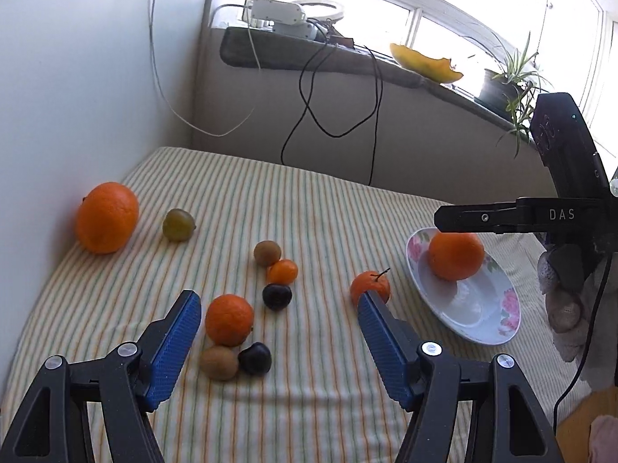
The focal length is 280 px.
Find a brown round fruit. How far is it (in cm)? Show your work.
Location: (266, 252)
Endpoints: (254, 259), (279, 246)
Span in pixels = sqrt((279 - 254)**2 + (259 - 246)**2) = 28 px
Physical span ~ 2.6 cm
Distance from the camera = focal length * physical span / span in pixels = 280 * 2.6 / 28 = 26.0 cm
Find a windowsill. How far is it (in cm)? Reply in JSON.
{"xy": [278, 53], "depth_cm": 46.0}
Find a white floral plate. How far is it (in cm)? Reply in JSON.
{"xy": [480, 307], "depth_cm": 25.4}
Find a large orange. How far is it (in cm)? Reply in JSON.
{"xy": [106, 218], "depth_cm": 20.6}
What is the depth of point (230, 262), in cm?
25.6
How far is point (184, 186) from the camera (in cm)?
33.1
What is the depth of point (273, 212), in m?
0.328
